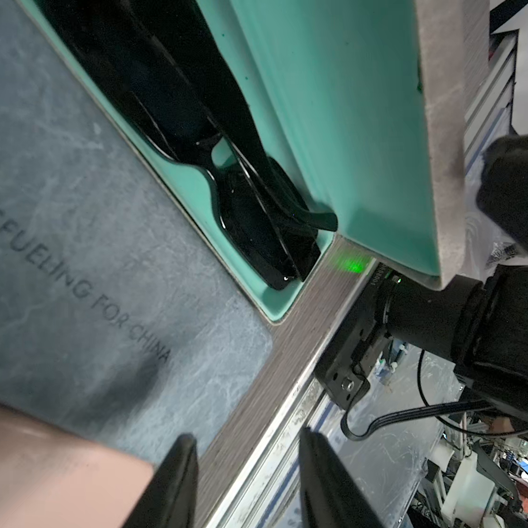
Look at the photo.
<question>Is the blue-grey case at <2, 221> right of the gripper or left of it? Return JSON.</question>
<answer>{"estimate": "left"}</answer>
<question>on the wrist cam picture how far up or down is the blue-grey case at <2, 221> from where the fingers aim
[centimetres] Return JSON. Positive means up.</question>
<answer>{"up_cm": 6.7}</answer>
